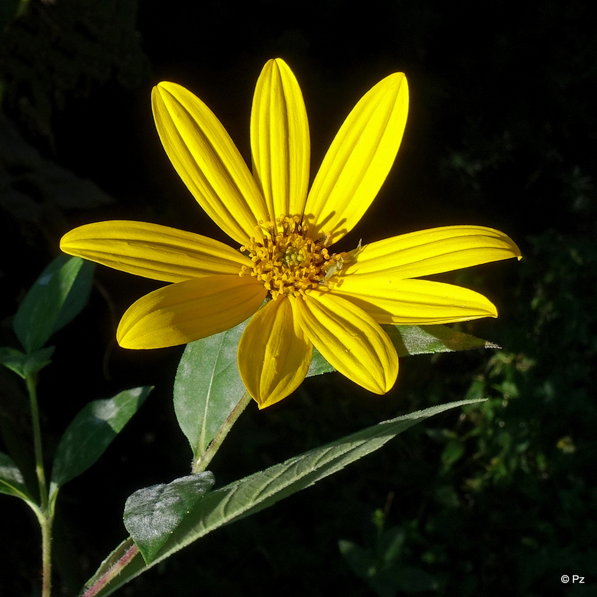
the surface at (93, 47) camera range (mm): 219
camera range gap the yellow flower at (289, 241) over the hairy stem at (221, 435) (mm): 30
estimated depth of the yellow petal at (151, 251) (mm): 159
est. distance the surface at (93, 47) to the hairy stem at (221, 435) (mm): 106
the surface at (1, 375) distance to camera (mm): 210
